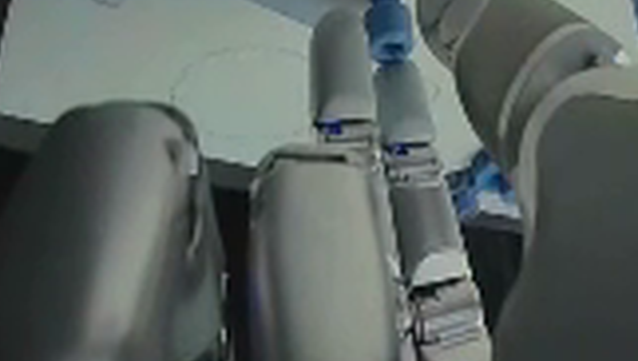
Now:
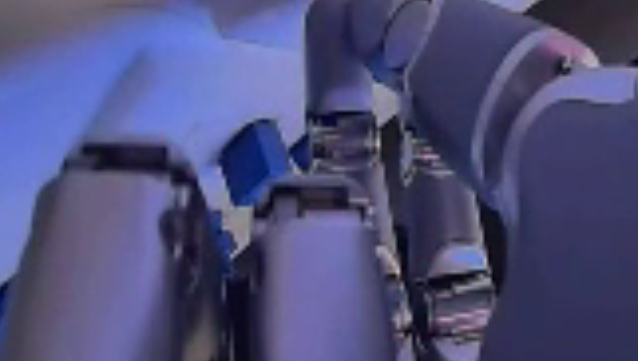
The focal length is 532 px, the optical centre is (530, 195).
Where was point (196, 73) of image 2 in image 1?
out of view
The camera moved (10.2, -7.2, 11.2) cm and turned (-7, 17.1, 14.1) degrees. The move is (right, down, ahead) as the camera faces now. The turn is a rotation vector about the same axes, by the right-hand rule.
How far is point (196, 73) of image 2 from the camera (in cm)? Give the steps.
Match in image 1: out of view, so can't triangulate
Estimated depth ≈ 13.0 cm
